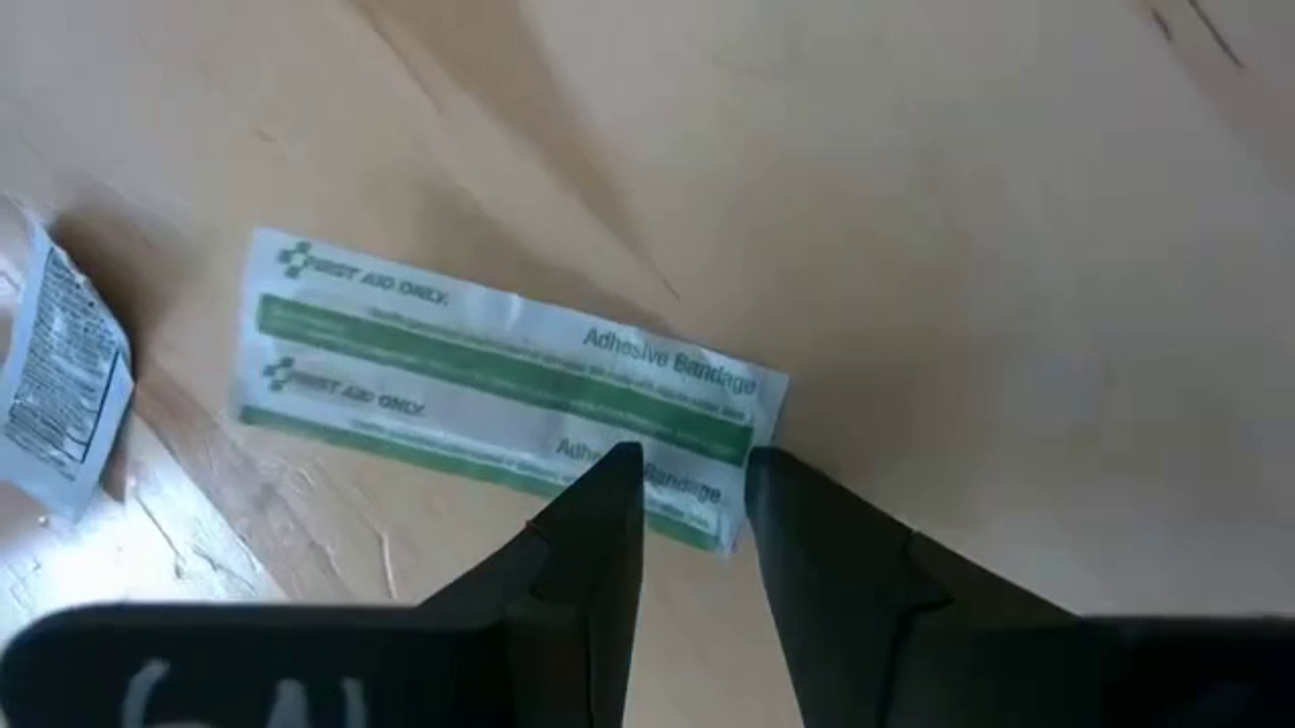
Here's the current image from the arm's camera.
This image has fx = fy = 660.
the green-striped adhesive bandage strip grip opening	3.2cm
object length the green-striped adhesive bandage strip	9.0cm
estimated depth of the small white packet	12.6cm
